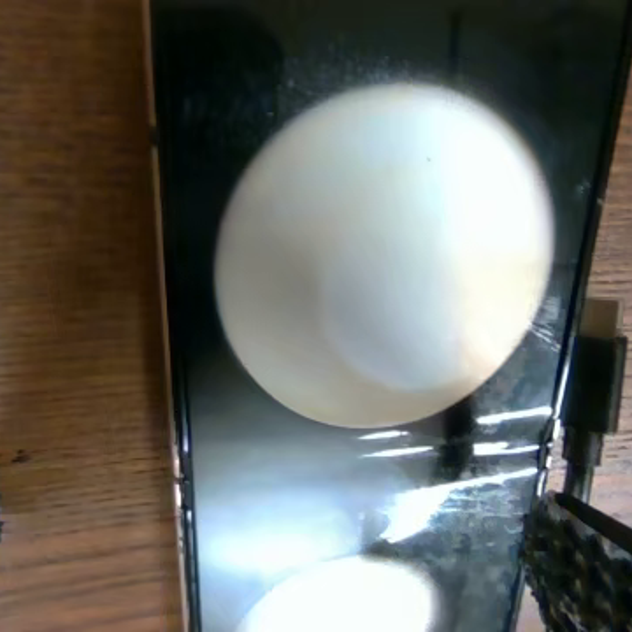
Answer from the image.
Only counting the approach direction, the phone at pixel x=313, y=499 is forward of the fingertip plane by 0.01 m.
